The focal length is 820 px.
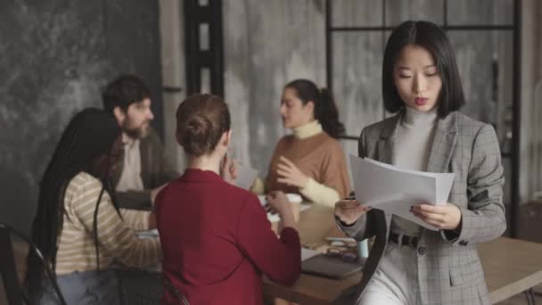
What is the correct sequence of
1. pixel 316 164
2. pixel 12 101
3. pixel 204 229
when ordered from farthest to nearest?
pixel 12 101
pixel 316 164
pixel 204 229

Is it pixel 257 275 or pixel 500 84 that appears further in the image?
pixel 500 84

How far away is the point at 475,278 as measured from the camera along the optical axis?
2293mm

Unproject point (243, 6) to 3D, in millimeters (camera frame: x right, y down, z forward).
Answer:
(-214, -1145, 6477)

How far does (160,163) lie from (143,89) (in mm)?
494

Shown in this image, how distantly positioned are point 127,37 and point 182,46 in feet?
1.38

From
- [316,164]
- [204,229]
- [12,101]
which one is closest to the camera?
[204,229]

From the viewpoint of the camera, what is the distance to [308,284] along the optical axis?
2.62 m

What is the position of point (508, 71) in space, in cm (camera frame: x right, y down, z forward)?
(175, -59, 608)

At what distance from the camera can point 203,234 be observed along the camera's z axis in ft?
8.10

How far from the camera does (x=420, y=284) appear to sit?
7.46ft

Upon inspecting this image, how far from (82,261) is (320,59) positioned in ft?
14.0

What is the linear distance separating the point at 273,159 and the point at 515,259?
76.9 inches

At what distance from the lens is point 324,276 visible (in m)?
2.68

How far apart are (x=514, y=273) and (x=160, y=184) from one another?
2.54 metres

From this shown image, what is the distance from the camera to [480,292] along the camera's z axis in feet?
7.53

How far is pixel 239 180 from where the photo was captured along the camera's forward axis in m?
3.29

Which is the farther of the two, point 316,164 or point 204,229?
point 316,164

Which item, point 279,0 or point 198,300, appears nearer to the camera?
point 198,300

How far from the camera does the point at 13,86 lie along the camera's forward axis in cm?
572

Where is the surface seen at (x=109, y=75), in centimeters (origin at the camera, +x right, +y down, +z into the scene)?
(-121, -58, 618)

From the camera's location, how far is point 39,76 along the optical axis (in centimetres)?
584

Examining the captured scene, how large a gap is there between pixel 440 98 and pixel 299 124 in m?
2.17
